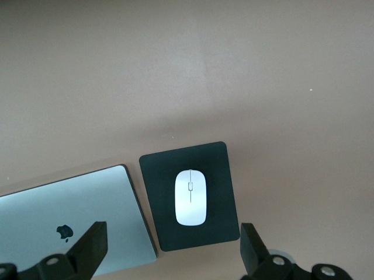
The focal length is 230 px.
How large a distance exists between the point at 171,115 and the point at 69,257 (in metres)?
0.31

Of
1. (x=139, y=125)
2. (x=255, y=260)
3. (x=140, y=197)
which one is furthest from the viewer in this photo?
(x=140, y=197)

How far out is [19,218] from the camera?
1.412 feet

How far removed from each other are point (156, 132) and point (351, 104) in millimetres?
352

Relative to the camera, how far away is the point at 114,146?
0.41 metres

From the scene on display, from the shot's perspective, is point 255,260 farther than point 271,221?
No

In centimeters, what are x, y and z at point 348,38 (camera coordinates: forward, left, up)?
(37.6, -26.8, 17.4)

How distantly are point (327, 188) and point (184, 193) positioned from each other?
27.6 centimetres

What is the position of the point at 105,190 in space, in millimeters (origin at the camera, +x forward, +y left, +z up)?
(419, 153, -88)

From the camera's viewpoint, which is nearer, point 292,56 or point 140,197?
point 292,56

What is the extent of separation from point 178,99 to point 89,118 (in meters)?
0.16

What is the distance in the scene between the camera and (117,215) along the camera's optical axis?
429 mm

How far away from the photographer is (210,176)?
42.5 centimetres

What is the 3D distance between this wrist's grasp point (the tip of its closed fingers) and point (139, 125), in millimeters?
270

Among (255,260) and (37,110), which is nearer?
(255,260)

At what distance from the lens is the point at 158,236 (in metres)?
0.45

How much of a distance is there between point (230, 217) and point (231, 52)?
0.31 metres

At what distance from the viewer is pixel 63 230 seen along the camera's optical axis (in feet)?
1.43

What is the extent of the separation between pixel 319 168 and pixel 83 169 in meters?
0.44

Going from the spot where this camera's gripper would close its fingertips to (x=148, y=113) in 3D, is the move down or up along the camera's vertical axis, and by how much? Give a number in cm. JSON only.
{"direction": "up", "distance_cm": 11.3}

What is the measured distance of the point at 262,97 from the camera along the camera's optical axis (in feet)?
1.30

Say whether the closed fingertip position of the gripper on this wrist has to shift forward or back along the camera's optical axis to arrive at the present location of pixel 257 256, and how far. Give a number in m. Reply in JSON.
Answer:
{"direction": "back", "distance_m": 0.052}

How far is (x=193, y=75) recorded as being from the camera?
38.8cm

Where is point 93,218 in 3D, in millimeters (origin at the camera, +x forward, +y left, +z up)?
(430, 181, -146)

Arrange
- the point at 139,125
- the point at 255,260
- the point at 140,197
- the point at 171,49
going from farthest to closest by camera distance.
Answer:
1. the point at 140,197
2. the point at 139,125
3. the point at 171,49
4. the point at 255,260

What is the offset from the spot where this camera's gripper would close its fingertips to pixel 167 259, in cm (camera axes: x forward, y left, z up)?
(29.8, 3.2, -17.9)

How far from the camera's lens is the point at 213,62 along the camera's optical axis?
15.11 inches
